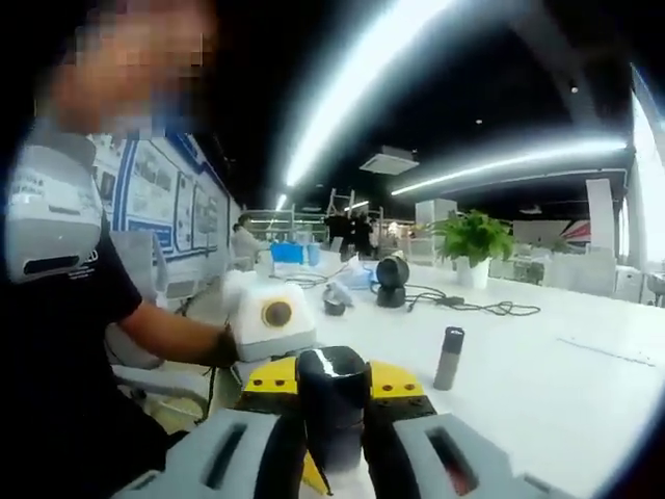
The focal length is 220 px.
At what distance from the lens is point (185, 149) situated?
7.035 ft

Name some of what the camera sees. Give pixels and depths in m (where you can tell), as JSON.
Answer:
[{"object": "glossy black bottle", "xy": [333, 400], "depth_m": 0.081}, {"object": "black cable", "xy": [454, 301]}, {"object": "round black gadget", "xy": [392, 279], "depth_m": 0.584}, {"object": "potted plant", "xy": [473, 239], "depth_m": 0.720}]

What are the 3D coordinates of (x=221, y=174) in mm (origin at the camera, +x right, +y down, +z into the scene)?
(-2726, -1845, 4154)

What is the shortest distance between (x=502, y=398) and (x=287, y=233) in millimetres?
5566

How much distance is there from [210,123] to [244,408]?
12.361 feet

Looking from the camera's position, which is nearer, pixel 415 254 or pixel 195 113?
pixel 195 113

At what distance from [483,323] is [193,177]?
371.6 centimetres

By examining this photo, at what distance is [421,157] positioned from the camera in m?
3.749

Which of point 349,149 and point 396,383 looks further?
point 349,149

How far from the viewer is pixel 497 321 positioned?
1.379 feet

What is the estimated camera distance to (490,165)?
10.531 ft

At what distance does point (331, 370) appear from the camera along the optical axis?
0.088 metres

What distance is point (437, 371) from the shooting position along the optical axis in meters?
0.224

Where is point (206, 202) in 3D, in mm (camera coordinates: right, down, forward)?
(-2528, -996, 3406)

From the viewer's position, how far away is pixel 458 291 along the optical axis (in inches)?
29.41

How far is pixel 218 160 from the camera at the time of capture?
3.698m

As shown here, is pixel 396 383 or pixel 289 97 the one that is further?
pixel 289 97

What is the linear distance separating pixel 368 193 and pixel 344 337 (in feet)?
17.339
